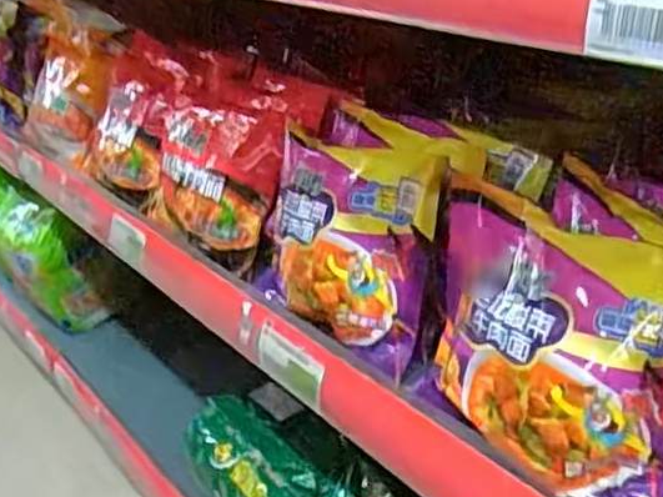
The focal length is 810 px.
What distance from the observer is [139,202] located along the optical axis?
79.3 centimetres

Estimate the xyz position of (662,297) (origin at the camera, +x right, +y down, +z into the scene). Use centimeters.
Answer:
(15.8, 2.4, 38.4)

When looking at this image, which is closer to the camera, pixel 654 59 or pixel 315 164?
pixel 654 59

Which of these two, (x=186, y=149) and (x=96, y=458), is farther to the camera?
(x=96, y=458)

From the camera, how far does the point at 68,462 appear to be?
3.414ft

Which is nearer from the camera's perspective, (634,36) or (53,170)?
(634,36)

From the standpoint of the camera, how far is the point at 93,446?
3.486ft

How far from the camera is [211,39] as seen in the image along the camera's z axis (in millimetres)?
776

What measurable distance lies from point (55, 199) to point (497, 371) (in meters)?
0.636

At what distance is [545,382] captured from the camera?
1.379ft

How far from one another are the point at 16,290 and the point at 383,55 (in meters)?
0.761

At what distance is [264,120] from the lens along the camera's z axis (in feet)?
2.135

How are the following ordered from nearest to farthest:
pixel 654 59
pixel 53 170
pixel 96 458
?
pixel 654 59 → pixel 53 170 → pixel 96 458

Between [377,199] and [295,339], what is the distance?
0.131 meters

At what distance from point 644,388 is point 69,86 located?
71.5 centimetres

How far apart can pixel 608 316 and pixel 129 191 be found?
527 mm

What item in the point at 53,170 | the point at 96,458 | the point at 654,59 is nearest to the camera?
the point at 654,59

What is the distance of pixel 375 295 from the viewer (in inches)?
21.13

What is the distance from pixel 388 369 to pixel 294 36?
352mm

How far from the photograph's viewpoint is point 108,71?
2.889 ft

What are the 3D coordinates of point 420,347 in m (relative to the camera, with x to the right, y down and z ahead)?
(0.058, 0.064, 0.526)

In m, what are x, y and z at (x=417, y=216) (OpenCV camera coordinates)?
(0.055, -0.020, 0.516)

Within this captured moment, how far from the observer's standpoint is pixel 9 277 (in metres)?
1.221
